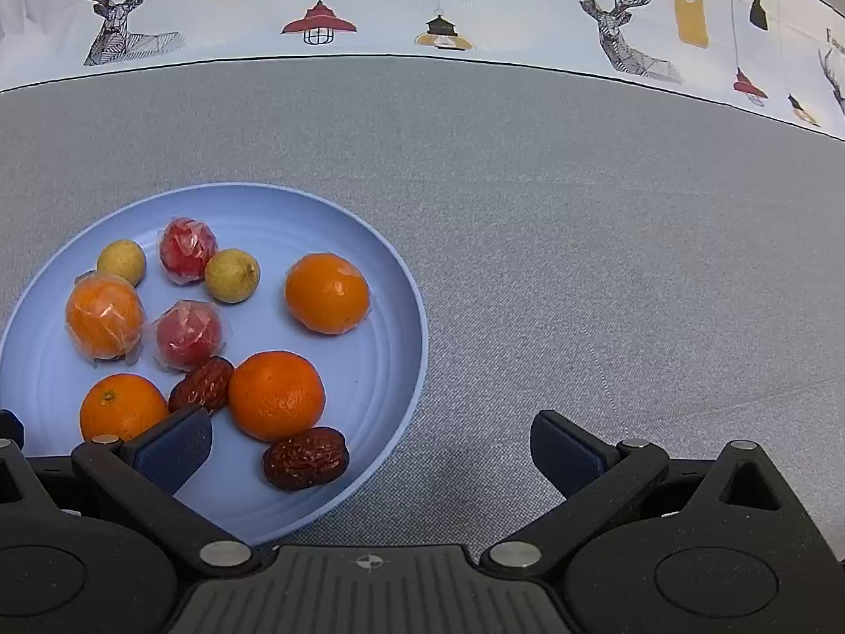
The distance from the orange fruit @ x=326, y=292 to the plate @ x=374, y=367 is 39 mm.
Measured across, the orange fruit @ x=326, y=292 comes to 40 mm.
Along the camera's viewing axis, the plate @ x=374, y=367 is 217 mm out.
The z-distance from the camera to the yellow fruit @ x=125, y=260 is 230 mm.
